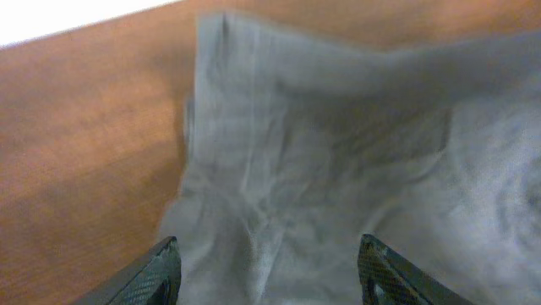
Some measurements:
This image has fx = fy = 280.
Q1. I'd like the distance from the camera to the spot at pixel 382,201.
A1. Somewhere near 20.6 cm.

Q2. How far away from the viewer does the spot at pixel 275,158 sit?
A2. Roughly 21.6 cm from the viewpoint.

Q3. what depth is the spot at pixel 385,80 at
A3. Close to 24.7 cm.

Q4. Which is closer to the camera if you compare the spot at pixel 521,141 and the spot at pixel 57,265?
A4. the spot at pixel 57,265

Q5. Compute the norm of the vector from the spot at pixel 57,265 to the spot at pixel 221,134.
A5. roughly 14.0 cm

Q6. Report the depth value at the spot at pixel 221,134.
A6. 22.2 cm or so.

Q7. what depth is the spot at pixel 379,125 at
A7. It's about 23.2 cm away.

